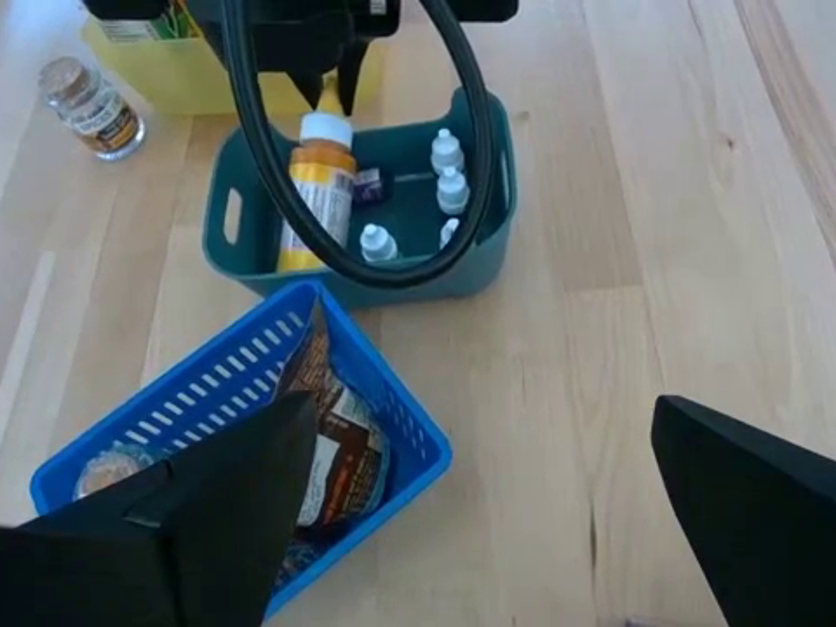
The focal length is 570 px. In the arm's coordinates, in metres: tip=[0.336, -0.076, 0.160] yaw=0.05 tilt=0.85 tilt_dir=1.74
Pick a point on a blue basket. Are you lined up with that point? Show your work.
Blue basket: pixel (244, 377)
Spot straight below the gripper: (505, 532)
Error right in the image ≈ -0.124 m
Error up in the image ≈ 0.071 m
Image right, in the arm's axes = (cos(yaw), sin(yaw)) = (cos(0.05), sin(0.05)) = (0.999, 0.050)
Image up, in the arm's axes = (-sin(yaw), cos(yaw)) = (-0.050, 0.999)
Move = error right × image right + error up × image up = -0.124 × (0.999, 0.050) + 0.071 × (-0.050, 0.999) = (-0.127, 0.065) m
Goal = tip + move = (0.336, -0.076) + (-0.127, 0.065) = (0.209, -0.011) m
Distance to move = √((-0.127)² + 0.065²) = 0.143 m
Lined up (within 0.02 m)? 0.143 ≥ 0.02, so no
